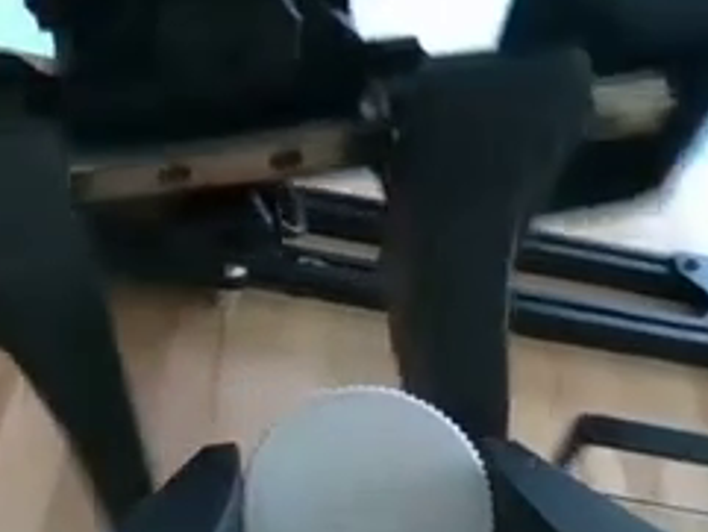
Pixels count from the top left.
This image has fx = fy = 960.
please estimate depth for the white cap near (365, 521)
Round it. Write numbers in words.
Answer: Ten centimetres
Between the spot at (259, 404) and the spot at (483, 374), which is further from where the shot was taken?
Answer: The spot at (259, 404)
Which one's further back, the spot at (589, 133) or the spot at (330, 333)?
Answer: The spot at (330, 333)
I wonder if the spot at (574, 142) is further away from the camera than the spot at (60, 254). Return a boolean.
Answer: True
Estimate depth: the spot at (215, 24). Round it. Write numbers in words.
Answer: Seventeen centimetres
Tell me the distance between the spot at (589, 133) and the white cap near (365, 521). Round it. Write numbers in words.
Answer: Ten centimetres
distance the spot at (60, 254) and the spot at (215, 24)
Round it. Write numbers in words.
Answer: Five centimetres
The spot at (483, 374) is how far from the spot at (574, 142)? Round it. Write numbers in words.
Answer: Five centimetres
